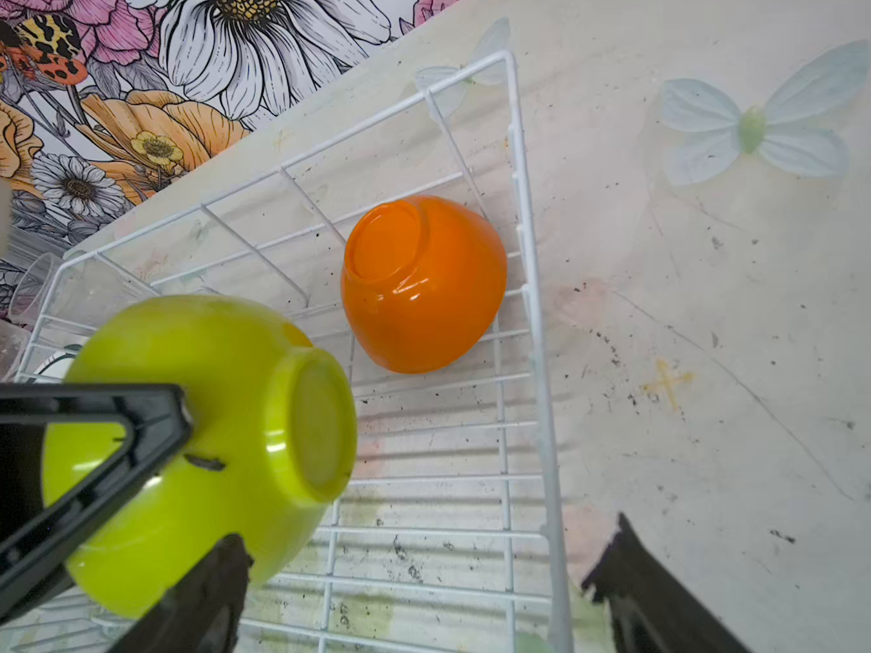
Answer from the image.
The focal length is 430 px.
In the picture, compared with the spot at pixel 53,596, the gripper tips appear higher.
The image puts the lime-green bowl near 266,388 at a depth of 137 mm.
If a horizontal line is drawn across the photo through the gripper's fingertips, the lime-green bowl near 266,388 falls above it.
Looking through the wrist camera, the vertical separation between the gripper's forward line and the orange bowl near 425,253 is 4 mm up.
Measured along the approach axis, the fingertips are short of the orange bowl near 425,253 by 171 mm.
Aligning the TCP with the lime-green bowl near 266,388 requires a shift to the left.
